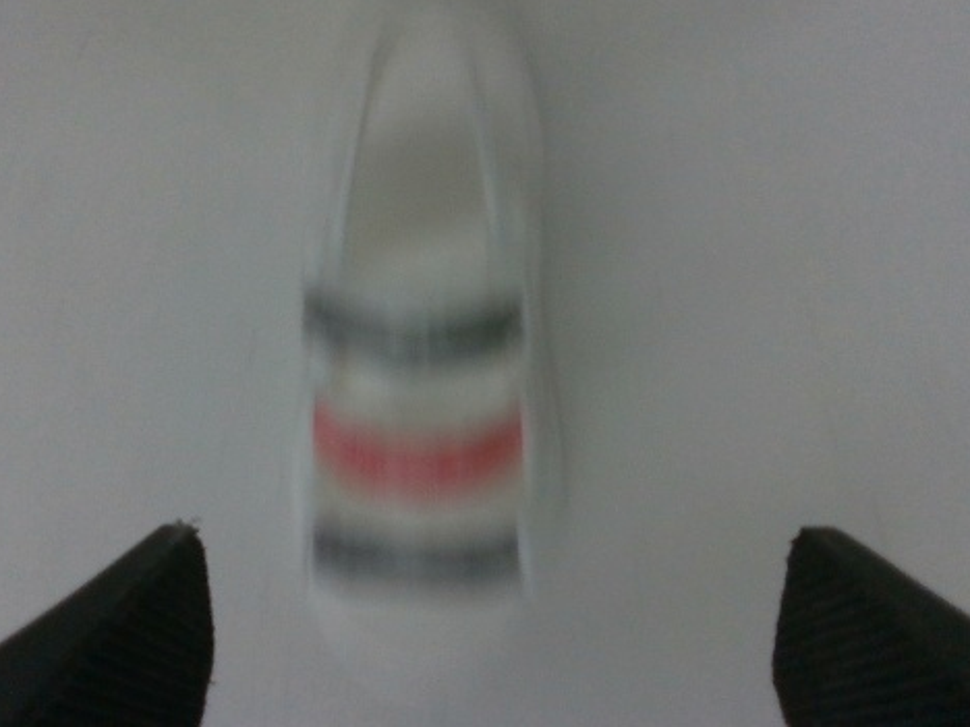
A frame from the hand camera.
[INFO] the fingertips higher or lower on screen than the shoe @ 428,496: Lower.
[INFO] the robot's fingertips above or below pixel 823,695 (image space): Above.
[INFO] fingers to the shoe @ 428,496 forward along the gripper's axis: 0.05 metres.
